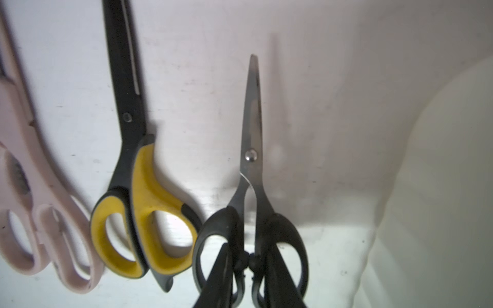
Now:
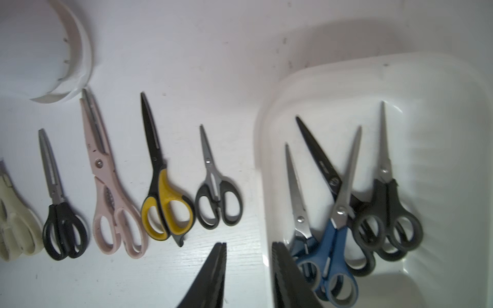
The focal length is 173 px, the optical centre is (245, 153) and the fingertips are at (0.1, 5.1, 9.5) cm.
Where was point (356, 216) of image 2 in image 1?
out of view
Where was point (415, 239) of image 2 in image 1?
out of view
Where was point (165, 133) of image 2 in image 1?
[159, 60]
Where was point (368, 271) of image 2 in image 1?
out of view
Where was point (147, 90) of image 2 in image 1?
out of view
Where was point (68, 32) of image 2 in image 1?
out of view
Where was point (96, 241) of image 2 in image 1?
[1, 247]
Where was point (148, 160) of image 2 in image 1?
[112, 116]
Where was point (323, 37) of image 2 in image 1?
out of view
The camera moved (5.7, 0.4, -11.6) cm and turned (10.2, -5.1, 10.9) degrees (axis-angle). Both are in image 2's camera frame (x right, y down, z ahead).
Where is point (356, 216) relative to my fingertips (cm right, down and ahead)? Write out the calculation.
Same point in image 1: out of view, so can't triangulate
Depth: about 17.7 cm
Right of the camera: about 11.5 cm
Down from the camera: about 6.0 cm
Offset = (right, down, depth) - fingertips = (11.5, 6.0, 17.7) - (0.1, 5.1, 9.5) = (11.4, 0.9, 8.2) cm
Between the fingers? no
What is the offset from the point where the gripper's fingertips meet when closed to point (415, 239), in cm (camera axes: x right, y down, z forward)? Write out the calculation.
Same point in image 1: out of view, so can't triangulate
Depth: about 17.3 cm
Right of the camera: about 17.1 cm
Down from the camera: about 8.1 cm
Offset = (right, down, depth) - fingertips = (17.1, 8.1, 17.3) - (0.1, 5.1, 9.5) = (17.0, 3.0, 7.8) cm
Between the fingers? no
